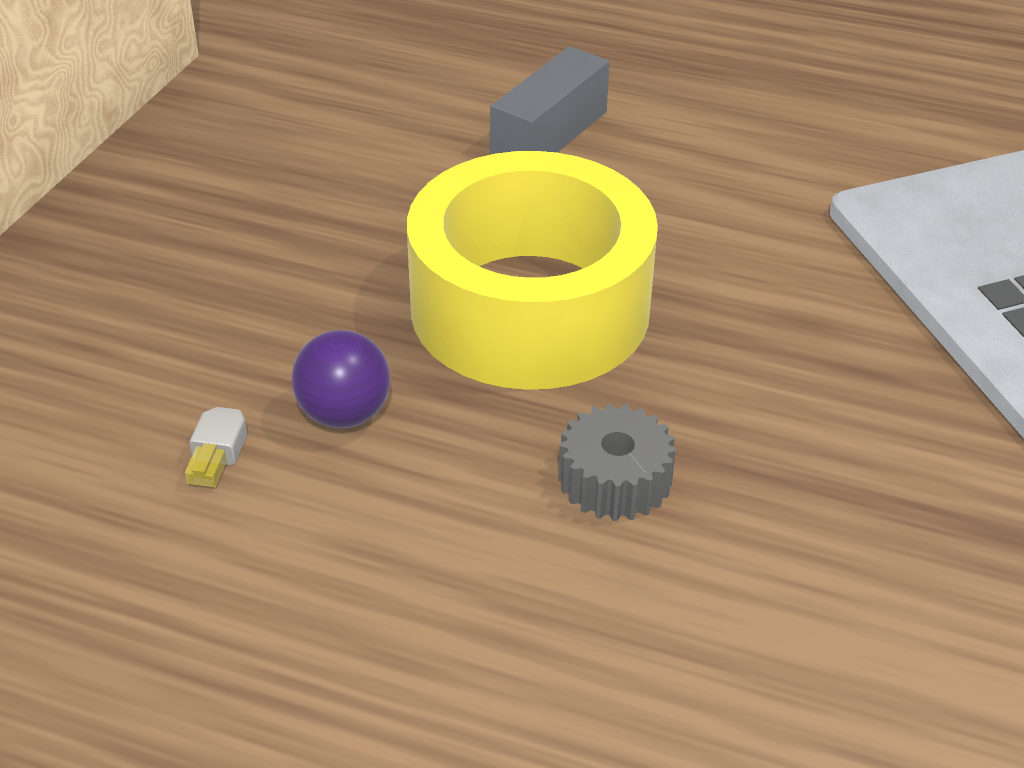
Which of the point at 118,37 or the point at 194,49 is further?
the point at 194,49

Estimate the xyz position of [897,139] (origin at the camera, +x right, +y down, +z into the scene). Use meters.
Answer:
(0.199, -0.126, 0.781)

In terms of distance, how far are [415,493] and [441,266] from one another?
0.315ft

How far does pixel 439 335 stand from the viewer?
0.642m

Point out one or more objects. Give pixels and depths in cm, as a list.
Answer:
- block (551, 104): 74.4 cm
- ball (340, 379): 59.5 cm

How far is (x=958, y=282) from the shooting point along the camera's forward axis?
67.6 cm

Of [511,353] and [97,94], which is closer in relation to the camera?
[511,353]

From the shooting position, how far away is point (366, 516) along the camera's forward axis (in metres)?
0.586

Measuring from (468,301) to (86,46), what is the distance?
26.1 centimetres

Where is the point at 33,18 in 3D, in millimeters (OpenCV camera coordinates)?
(-219, -168, 695)

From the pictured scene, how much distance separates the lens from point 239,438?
606 millimetres

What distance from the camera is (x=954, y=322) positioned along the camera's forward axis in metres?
0.656

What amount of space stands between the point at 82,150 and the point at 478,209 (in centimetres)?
21.9

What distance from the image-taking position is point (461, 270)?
0.622 meters

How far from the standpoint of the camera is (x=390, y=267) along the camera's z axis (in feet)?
2.296

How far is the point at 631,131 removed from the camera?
2.573 feet

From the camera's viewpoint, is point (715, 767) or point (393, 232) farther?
point (393, 232)

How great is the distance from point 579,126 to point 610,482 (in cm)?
26.4
